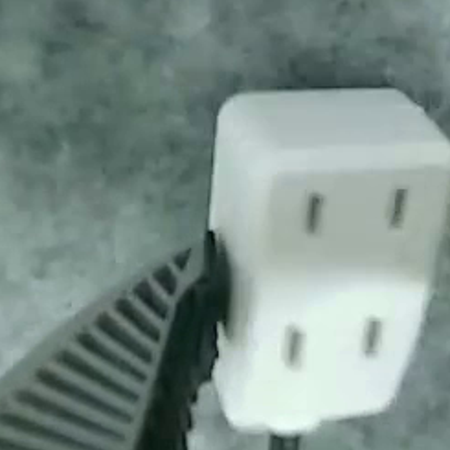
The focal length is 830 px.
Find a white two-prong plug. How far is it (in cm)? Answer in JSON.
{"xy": [333, 180], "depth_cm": 10.6}
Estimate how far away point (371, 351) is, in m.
0.12
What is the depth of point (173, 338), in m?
0.10
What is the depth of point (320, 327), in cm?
11.3
